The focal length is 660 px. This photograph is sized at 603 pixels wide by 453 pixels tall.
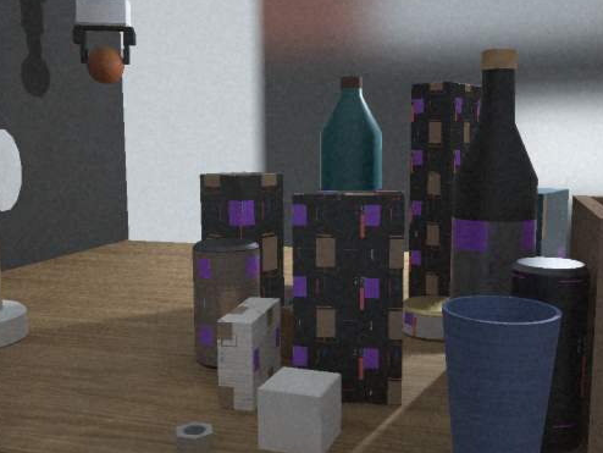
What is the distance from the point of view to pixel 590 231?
0.47m

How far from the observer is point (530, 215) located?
58.4cm

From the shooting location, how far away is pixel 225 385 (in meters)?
0.54

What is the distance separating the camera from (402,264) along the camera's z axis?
53.6cm

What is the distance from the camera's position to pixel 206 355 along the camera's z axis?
641mm

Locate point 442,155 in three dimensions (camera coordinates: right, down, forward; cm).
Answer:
(17.1, -8.5, 79.5)

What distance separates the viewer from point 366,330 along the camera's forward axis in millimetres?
546

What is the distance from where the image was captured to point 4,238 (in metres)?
1.16

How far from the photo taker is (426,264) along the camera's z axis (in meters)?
0.82

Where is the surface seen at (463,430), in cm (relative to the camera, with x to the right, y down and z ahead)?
(10.2, 12.9, 41.4)

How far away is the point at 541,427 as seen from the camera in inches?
16.10
